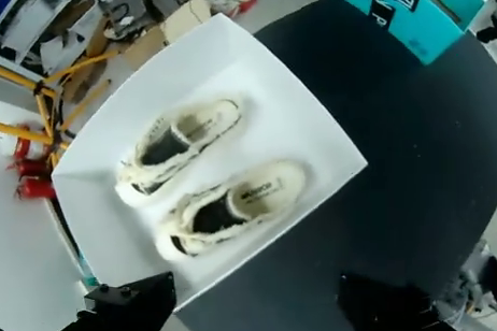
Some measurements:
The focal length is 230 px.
To fit around the shoe located at (210,217), the fingers should spread 7.2 centimetres.
